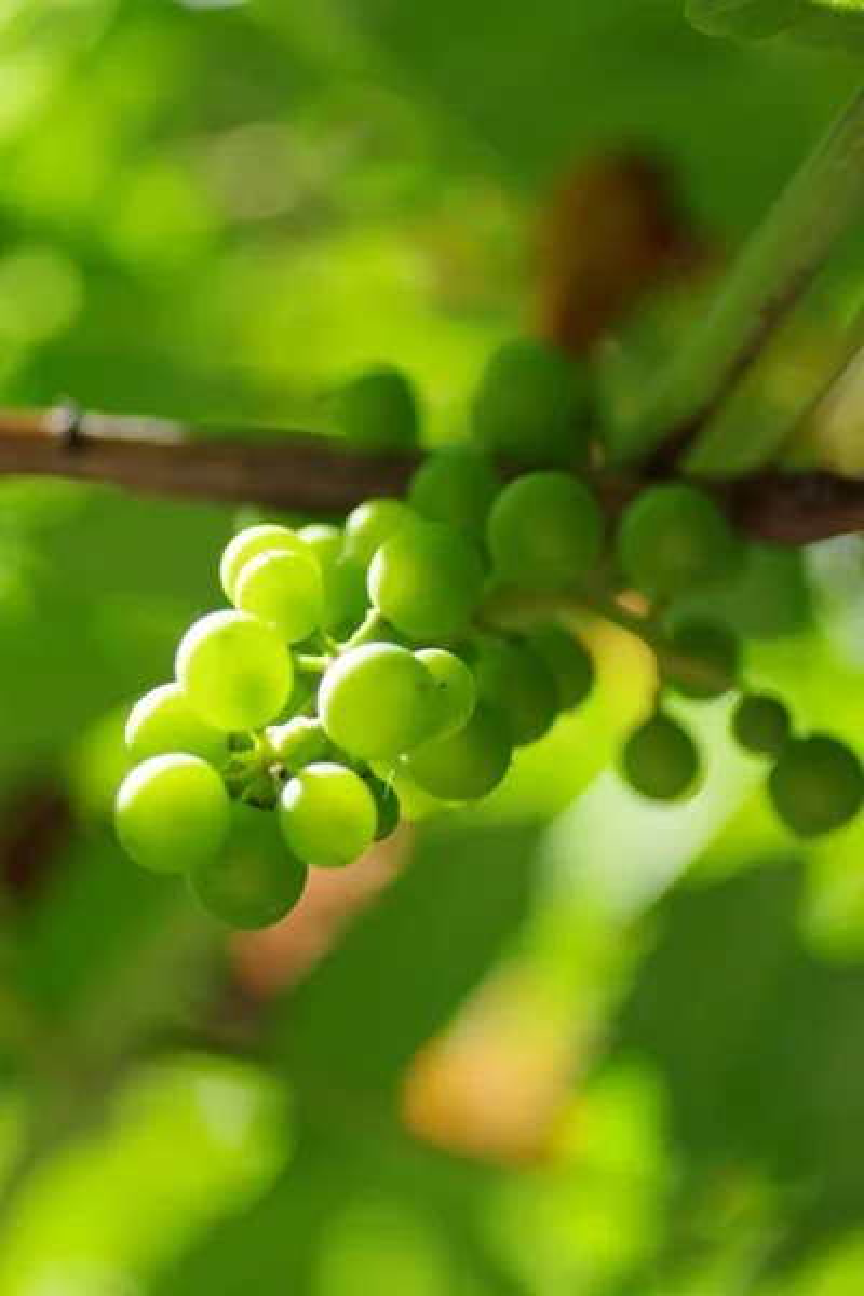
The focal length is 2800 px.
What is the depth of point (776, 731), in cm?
28.3
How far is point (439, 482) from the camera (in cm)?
28.0
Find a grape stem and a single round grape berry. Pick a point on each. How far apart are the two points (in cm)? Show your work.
Grape stem: at (608, 612), depth ≈ 28.1 cm
Single round grape berry: at (677, 541), depth ≈ 27.6 cm
Gap in the image plane ≈ 1.0 cm
Depth gap = 28.1 − 27.6 = 0.5 cm
Total distance = √(gap in the image plane² + depth gap²) = √(1.0² + 0.5²) = 1.1 cm
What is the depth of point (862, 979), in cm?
42.9
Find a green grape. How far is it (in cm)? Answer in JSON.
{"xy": [532, 407], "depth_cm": 29.2}
